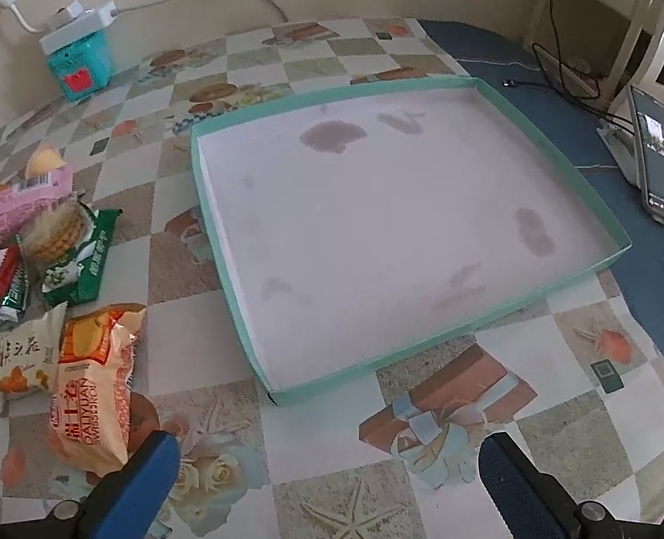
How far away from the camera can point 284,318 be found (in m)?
0.205

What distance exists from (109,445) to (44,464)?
0.270 feet

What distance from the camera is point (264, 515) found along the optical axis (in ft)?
0.468

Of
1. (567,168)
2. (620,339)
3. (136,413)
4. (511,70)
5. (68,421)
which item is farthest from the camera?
(511,70)

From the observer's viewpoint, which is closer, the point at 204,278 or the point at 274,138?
the point at 204,278

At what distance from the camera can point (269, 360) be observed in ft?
0.628

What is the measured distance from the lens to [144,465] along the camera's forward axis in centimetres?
7.4

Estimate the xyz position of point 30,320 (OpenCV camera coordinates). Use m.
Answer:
(-0.214, 0.026, 0.189)

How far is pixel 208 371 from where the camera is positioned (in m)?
0.190

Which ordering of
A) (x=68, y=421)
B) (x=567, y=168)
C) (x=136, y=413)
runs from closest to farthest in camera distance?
1. (x=68, y=421)
2. (x=136, y=413)
3. (x=567, y=168)

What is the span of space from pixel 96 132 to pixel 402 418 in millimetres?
418

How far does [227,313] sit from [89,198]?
19.3 cm

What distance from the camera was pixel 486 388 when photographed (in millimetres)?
181

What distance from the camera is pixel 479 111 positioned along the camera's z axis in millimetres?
331

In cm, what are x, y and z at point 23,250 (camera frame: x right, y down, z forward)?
(-22.7, -2.6, 19.6)

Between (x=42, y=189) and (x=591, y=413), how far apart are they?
446 millimetres

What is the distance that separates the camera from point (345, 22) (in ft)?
1.475

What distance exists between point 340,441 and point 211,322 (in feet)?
0.338

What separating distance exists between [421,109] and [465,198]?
4.89 inches

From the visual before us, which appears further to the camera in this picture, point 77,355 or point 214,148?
point 214,148

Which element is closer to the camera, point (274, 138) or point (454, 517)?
point (454, 517)

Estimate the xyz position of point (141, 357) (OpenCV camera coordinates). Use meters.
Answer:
(-0.117, 0.050, 0.193)

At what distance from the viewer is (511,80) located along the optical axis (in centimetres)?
38.1
